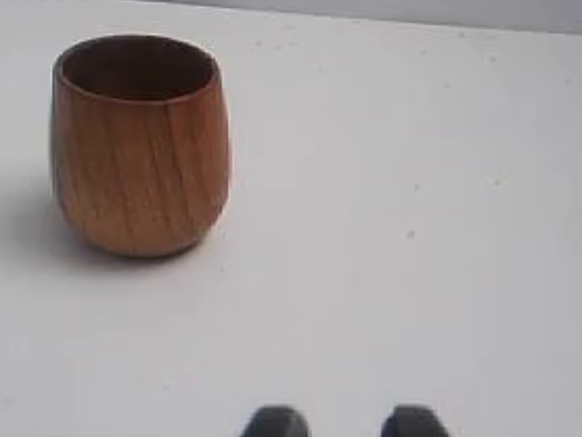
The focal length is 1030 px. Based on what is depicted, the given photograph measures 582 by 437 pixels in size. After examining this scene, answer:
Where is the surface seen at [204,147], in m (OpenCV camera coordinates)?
(-0.036, -0.029, 0.426)

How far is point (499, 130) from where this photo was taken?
0.592 meters

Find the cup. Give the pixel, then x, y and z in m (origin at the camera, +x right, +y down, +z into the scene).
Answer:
(139, 145), at (-0.059, -0.028, 0.406)

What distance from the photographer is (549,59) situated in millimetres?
687

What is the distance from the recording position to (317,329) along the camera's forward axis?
0.425m

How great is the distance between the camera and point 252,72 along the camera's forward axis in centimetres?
63.6

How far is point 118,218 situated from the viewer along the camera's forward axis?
16.64 inches

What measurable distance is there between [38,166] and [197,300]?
13.5 cm

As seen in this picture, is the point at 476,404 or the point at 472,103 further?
the point at 472,103

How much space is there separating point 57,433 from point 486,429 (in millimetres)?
156

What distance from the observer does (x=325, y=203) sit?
50.9 centimetres

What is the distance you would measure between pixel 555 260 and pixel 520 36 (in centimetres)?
27.9

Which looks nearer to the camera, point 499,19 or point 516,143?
point 516,143

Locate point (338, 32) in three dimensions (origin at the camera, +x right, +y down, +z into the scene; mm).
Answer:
(32, -126, 700)

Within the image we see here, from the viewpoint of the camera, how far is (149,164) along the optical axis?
16.19 inches

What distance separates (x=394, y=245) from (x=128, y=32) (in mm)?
277

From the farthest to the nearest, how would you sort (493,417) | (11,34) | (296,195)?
(11,34) > (296,195) > (493,417)

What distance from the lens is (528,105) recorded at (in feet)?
2.042
